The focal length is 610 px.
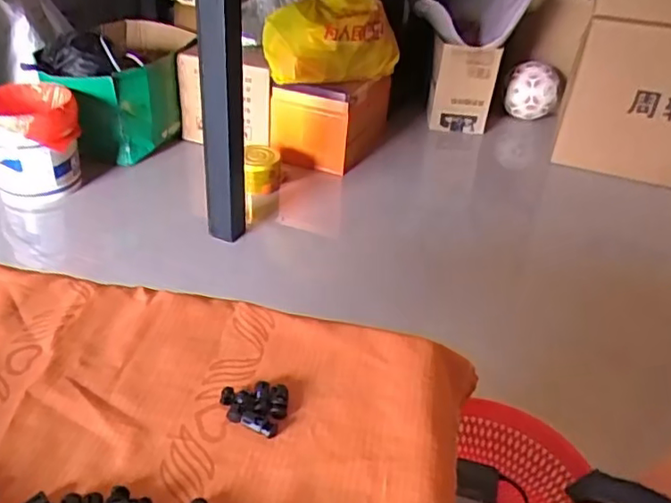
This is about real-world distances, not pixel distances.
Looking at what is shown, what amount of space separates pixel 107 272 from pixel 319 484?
1.500m

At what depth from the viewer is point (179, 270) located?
1.886 meters

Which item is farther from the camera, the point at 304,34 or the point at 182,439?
the point at 304,34

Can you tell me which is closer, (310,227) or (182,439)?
(182,439)

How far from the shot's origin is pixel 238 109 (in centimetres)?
132.1

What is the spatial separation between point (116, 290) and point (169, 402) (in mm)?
156

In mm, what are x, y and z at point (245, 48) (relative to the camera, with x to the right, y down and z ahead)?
(-269, -607, 1799)

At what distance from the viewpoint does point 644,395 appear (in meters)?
2.108

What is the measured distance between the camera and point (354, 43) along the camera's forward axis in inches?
69.99

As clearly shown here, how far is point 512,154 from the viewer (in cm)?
247.0

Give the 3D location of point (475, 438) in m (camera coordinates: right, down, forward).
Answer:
(0.181, 0.244, 0.807)

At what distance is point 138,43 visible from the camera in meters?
2.030

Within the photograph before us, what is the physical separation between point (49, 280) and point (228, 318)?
18.6 centimetres

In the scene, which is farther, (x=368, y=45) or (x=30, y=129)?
(x=368, y=45)

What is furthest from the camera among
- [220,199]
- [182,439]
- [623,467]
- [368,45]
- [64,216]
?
[623,467]

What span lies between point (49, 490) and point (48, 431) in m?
0.053

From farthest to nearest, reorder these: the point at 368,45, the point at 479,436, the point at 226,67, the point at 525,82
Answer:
the point at 525,82 > the point at 368,45 > the point at 226,67 > the point at 479,436

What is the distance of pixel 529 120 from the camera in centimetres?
250.8

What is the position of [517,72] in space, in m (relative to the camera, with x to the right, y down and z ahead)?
(0.715, -0.708, 2.459)

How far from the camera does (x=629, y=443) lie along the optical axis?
2075 millimetres

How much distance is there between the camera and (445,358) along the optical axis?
0.543 meters

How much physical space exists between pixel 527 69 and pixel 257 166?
134.2 cm

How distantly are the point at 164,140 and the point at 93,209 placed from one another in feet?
1.021
